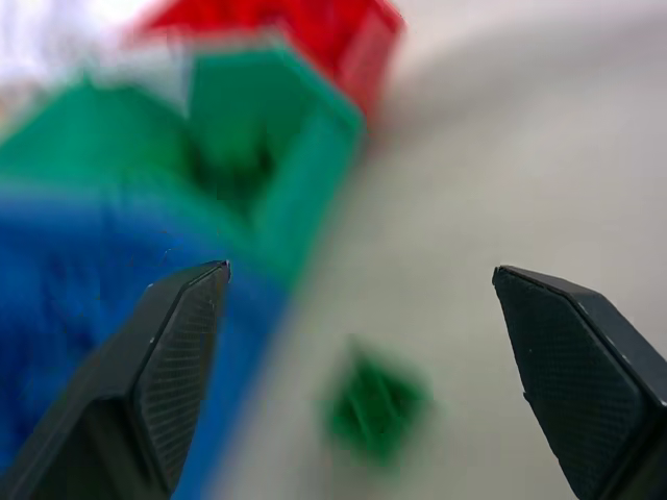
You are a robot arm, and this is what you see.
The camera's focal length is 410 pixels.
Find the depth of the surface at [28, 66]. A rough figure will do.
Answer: ~46 cm
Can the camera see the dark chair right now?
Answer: Nope
